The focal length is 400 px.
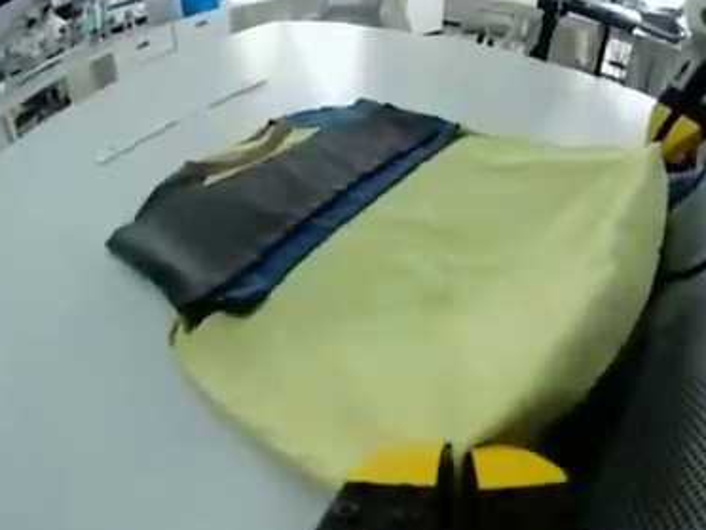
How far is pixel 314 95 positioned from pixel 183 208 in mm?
283

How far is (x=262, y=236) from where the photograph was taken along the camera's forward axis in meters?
0.29

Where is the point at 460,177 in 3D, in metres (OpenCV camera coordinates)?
(0.087, -0.074, 0.321)

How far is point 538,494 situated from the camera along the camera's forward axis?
0.07 m

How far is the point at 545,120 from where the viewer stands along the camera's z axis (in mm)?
432

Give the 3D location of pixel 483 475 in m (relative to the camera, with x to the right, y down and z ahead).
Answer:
(0.030, 0.052, 0.086)

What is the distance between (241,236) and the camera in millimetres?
296

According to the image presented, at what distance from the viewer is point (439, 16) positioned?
3885mm

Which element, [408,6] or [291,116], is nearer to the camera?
[291,116]

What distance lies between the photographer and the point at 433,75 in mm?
572

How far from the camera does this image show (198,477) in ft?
0.57

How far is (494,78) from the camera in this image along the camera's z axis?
0.56 meters

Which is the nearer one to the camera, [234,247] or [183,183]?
[234,247]

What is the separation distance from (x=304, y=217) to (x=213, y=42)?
0.98 meters

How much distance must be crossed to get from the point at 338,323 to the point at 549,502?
0.15 metres

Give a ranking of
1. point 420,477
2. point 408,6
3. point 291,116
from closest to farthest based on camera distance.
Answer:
point 420,477 < point 291,116 < point 408,6

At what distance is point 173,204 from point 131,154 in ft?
0.69

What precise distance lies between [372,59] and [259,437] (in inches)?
25.60

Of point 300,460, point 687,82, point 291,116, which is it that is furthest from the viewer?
point 291,116

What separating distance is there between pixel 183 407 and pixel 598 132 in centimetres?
51.2

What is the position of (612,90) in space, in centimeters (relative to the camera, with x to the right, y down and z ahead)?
(43.2, -31.9, 54.6)

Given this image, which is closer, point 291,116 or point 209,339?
point 209,339

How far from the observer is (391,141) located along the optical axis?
15.16 inches
